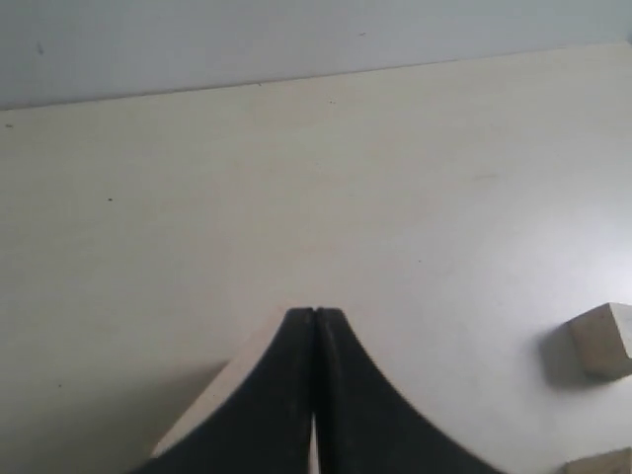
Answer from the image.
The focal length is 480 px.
Judging from the image, how far is the surface at <79, 394> from the surface at <630, 216> in centimetres? Return JSON. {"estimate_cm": 48.9}
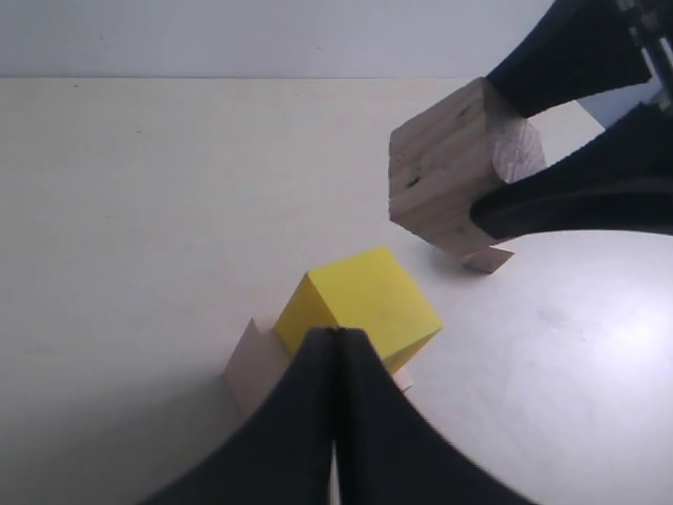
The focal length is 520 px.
Judging from the image, how far is the surface at <412, 26> from the surface at <647, 243> in centimetres? Return JSON. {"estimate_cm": 42.1}
